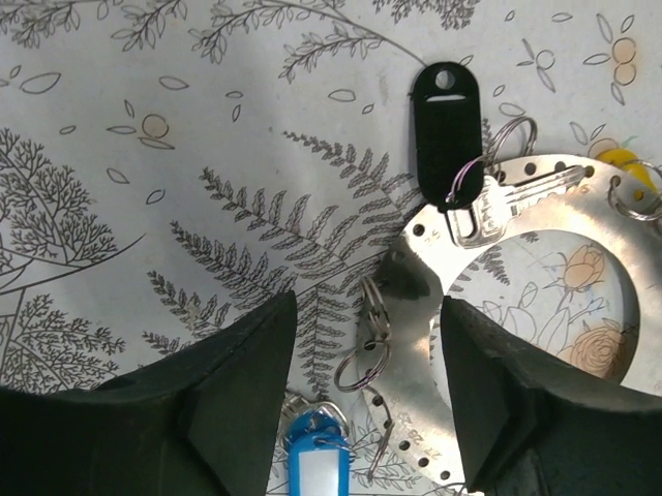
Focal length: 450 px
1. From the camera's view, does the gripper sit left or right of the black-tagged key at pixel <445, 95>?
Left.
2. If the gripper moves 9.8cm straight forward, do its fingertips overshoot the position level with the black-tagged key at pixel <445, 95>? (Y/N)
Y.
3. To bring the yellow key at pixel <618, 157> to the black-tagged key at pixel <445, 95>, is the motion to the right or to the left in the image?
Left.
